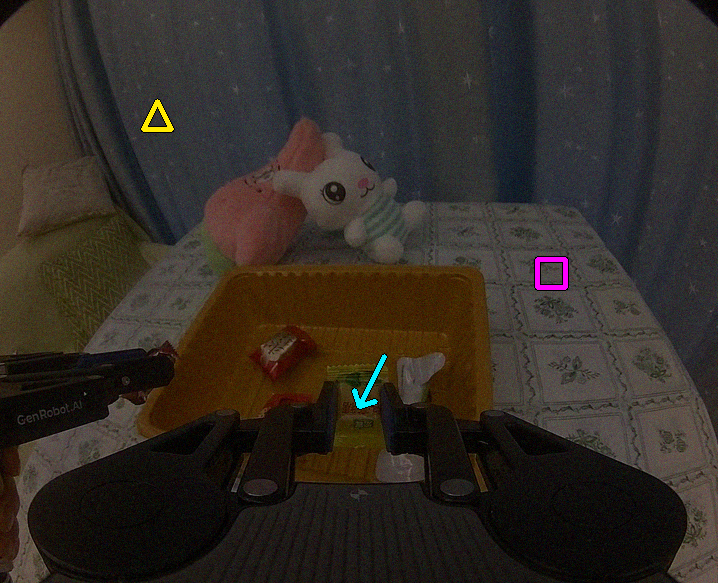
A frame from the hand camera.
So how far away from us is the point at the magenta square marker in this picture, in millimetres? 383 millimetres.
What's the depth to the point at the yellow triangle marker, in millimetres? 827 millimetres.
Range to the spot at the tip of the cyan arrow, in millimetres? 136 millimetres.
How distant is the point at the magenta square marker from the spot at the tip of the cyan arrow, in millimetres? 362 millimetres.
